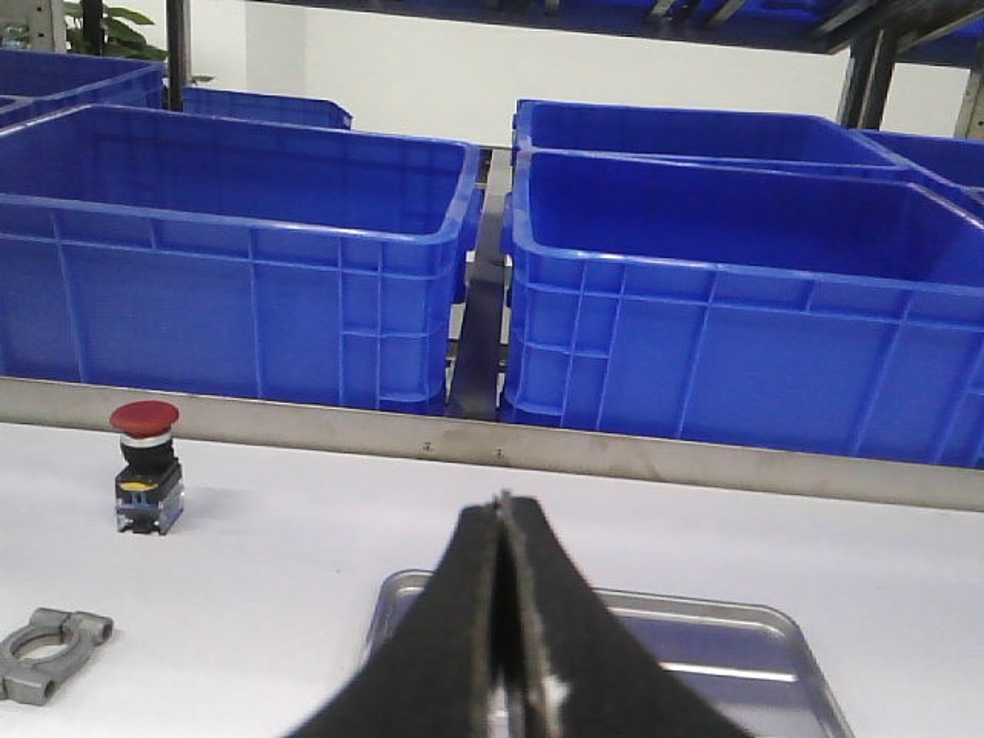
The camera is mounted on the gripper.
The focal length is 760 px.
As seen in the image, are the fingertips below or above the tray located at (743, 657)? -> The fingertips appear above the tray located at (743, 657) in the image.
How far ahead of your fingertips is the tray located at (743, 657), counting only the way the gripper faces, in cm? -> 23 centimetres from the fingertips.
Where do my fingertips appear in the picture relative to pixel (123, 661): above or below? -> In the picture, the fingertips are above pixel (123, 661).
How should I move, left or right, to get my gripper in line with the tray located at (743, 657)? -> Right, I think.
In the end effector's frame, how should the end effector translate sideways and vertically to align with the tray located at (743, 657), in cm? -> Shift 13 centimetres to the right and 22 centimetres down.
